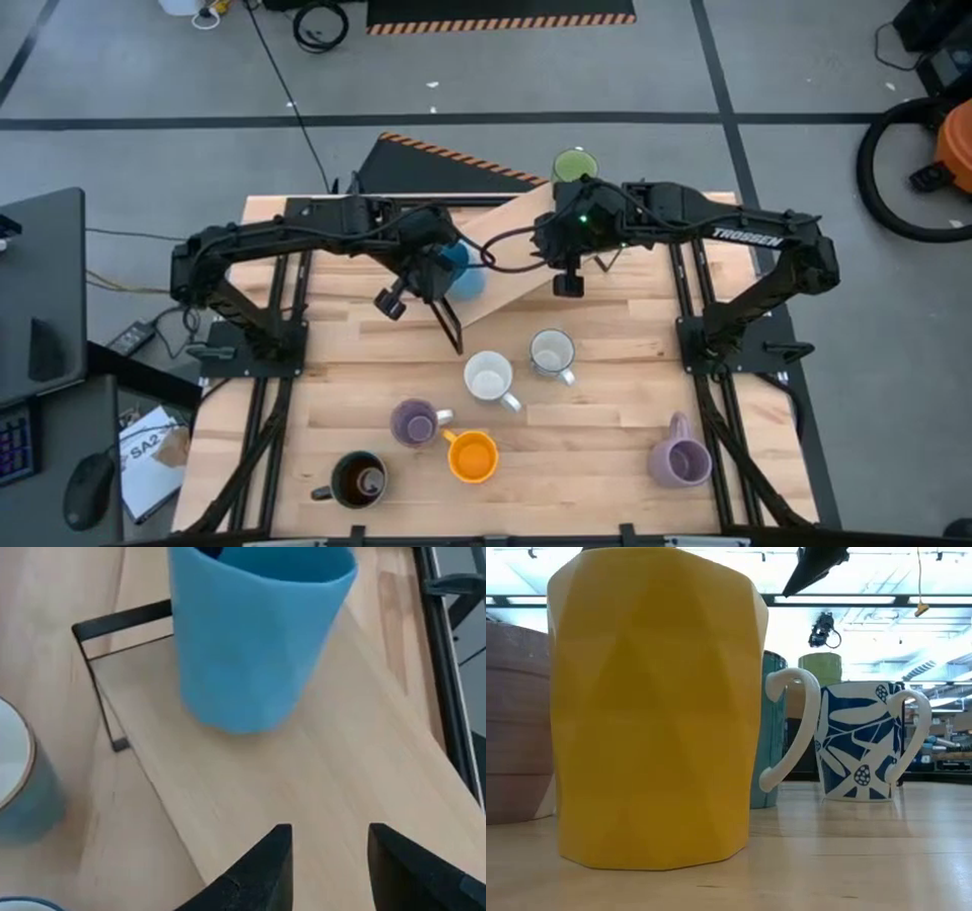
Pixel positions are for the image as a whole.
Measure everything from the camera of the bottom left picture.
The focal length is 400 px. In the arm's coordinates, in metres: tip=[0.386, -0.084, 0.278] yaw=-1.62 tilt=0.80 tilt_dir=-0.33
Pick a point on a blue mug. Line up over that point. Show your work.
Blue mug: pixel (256, 629)
Spot straight below the gripper: (221, 908)
Gap right in the picture ≈ -0.018 m, ignoring height (the point only appears right of the landing spot because of the viewpoint)
Gap up in the picture ≈ 0.105 m
Picture right, in the arm's axes = (cos(yaw), sin(yaw)) = (cos(-1.62), sin(-1.62)) = (-0.049, -0.999)
Picture up, in the arm's axes = (-sin(yaw), cos(yaw)) = (0.999, -0.049)
Move = gap right × picture right + gap up × picture up = -0.018 × (-0.049, -0.999) + 0.105 × (0.999, -0.049) = (0.106, 0.013) m
Target = tip + move = (0.386, -0.084) + (0.106, 0.013) = (0.492, -0.071) m
Length of the move = √(0.106² + 0.013²) = 0.107 m
Lined up to begin with (within 0.02 m)? 0.107 ≥ 0.02, so no
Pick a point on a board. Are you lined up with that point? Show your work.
Board: pixel (312, 779)
Spot straight below the gripper: (221, 908)
Gap right in the picture ≈ 0.038 m
Gap up in the picture ≈ 0.073 m
Picture right, in the arm's axes = (cos(yaw), sin(yaw)) = (cos(-1.62), sin(-1.62)) = (-0.049, -0.999)
Picture up, in the arm's axes = (-sin(yaw), cos(yaw)) = (0.999, -0.049)
Move = gap right × picture right + gap up × picture up = 0.038 × (-0.049, -0.999) + 0.073 × (0.999, -0.049) = (0.071, -0.042) m
Target = tip + move = (0.386, -0.084) + (0.071, -0.042) = (0.457, -0.126) m
Length of the move = √(0.071² + (-0.042)²) = 0.082 m
Lined up (within 0.02 m)? 0.082 ≥ 0.02, so no
